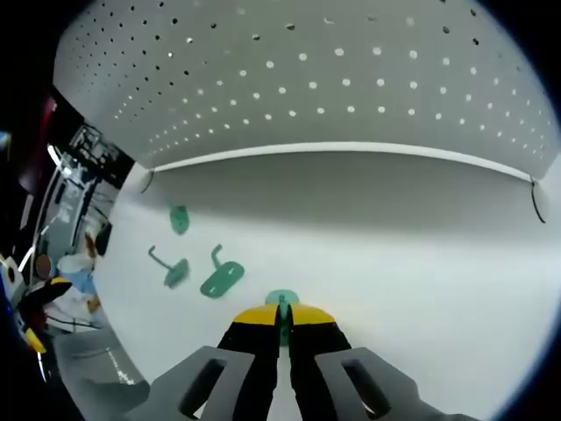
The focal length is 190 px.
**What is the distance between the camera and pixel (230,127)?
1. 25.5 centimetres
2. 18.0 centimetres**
2

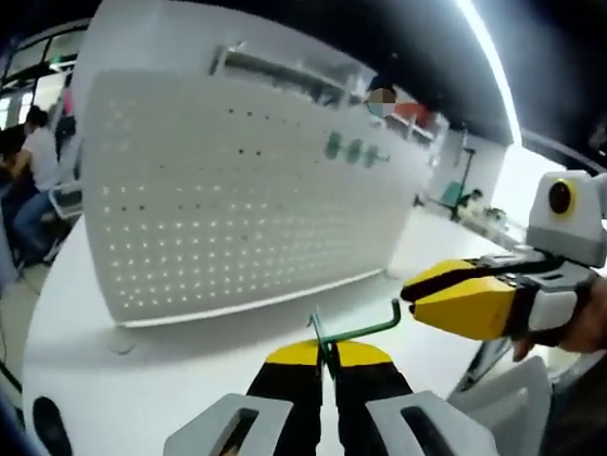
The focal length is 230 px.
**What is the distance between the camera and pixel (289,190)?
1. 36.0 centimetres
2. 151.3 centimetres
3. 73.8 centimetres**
1

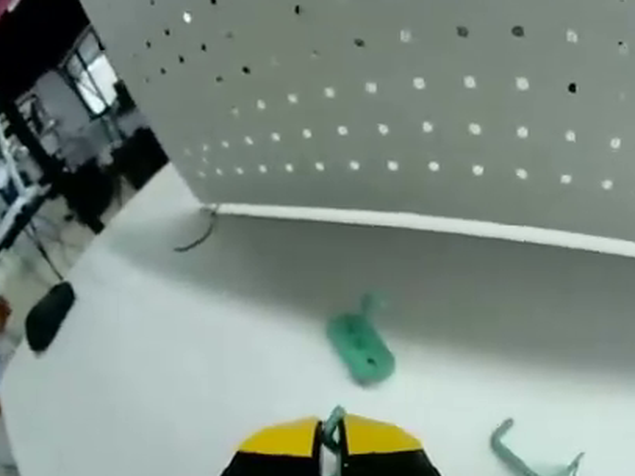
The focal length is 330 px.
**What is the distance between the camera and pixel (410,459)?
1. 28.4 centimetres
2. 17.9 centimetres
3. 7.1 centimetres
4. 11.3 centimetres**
3

